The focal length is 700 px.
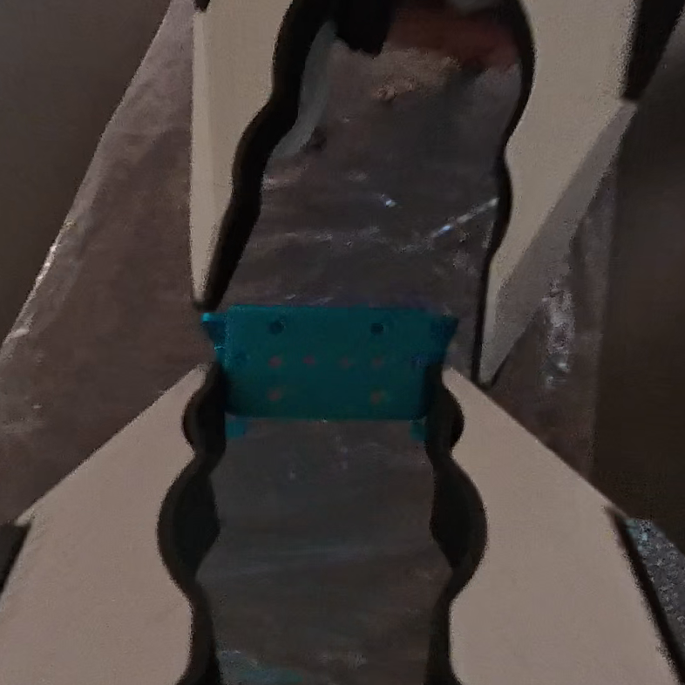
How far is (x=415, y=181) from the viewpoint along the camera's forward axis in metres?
0.26

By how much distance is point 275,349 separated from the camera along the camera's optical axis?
0.15m

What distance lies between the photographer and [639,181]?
0.28 meters

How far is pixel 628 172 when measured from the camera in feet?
0.91

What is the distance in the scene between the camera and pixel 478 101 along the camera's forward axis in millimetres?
280

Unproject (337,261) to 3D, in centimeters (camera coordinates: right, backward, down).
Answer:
(-0.2, -23.3, -2.4)

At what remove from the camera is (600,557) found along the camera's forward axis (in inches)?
3.33

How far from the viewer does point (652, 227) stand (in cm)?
26.6

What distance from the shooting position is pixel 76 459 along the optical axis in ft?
0.61

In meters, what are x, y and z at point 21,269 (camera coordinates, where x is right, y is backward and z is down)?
(-0.095, -0.211, -0.020)

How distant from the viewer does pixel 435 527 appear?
0.11m
